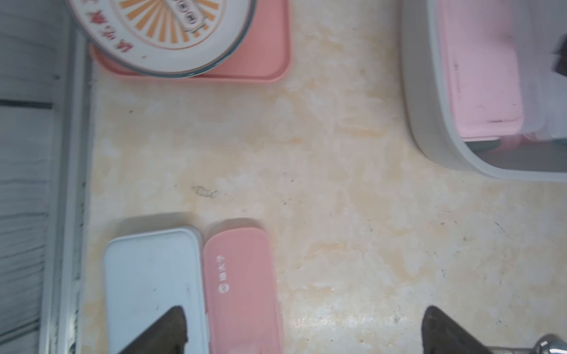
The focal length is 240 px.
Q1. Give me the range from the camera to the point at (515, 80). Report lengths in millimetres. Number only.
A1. 236

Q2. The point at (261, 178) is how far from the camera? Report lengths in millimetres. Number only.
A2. 292

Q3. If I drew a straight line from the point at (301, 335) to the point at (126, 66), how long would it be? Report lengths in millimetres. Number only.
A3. 344

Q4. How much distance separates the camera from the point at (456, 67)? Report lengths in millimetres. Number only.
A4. 229

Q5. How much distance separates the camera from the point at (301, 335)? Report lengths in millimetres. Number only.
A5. 282

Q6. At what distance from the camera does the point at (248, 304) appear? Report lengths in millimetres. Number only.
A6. 261

